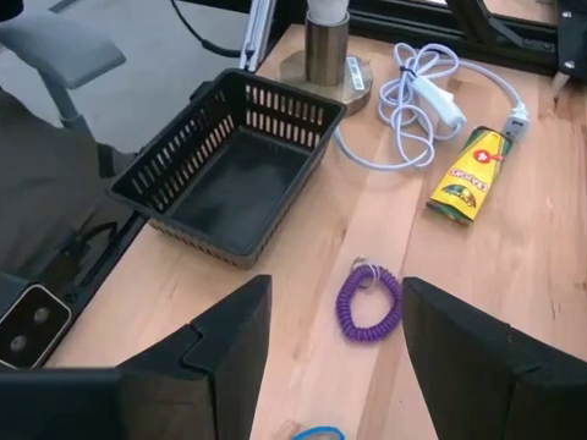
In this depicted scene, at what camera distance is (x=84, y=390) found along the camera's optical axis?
0.114ft

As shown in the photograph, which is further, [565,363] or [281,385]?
[281,385]

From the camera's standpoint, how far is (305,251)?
30.0 centimetres

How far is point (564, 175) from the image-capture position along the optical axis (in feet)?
1.116

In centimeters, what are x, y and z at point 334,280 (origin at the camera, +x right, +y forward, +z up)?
(3.0, 28.5, -4.4)

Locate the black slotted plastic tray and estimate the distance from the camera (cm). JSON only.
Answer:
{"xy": [225, 165], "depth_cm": 35.1}

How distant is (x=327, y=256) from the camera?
0.975 ft

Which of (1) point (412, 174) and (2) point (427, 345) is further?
(1) point (412, 174)

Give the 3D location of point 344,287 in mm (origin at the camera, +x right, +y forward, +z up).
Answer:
(35, 274, -47)

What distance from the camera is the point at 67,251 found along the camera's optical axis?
270 millimetres

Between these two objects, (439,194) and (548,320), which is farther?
(439,194)

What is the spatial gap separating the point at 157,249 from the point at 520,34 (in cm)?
46.0

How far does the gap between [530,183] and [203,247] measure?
27.9cm

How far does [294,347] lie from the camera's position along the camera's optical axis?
0.258m

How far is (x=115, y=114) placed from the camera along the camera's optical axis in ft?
5.557

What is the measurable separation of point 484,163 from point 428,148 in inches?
1.88

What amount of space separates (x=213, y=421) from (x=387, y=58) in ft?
1.485

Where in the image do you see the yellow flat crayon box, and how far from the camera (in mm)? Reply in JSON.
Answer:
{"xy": [466, 174], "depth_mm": 318}

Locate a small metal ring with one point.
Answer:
[368,273]

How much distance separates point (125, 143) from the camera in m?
1.588
